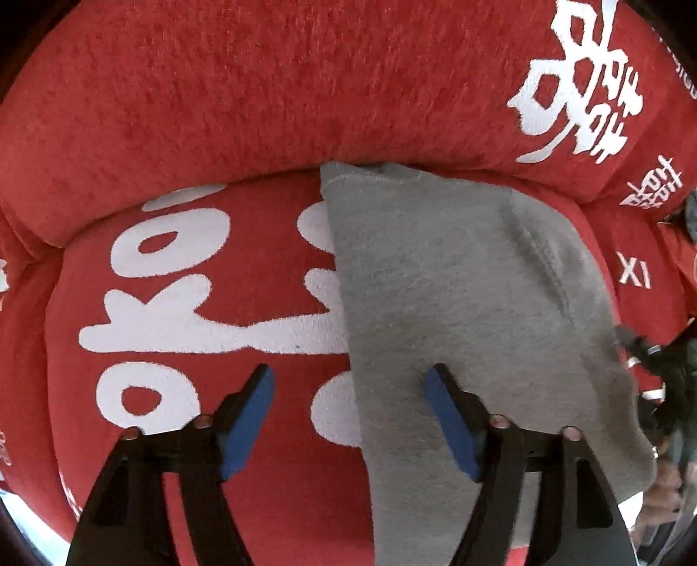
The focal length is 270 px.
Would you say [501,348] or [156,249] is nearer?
[501,348]

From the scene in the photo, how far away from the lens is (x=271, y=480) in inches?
5.39

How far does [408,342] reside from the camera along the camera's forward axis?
14.3cm

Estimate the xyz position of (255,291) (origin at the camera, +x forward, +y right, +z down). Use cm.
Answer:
(18.0, -6.6, -0.4)

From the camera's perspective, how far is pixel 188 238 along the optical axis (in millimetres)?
191

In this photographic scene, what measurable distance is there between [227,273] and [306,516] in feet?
0.596

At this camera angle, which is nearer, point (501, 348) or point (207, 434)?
point (207, 434)

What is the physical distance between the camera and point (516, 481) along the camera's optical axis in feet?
0.154

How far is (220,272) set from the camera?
0.598ft

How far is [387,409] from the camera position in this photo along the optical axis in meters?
0.132

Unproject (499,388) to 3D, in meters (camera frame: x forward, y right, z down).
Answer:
(0.127, 0.085, 0.052)

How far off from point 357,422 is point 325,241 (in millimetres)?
129

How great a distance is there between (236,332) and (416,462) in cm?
13.8

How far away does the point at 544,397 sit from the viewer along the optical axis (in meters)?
0.122

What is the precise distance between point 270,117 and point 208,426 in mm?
183

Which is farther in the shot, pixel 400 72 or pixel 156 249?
pixel 156 249

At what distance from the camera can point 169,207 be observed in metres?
0.204
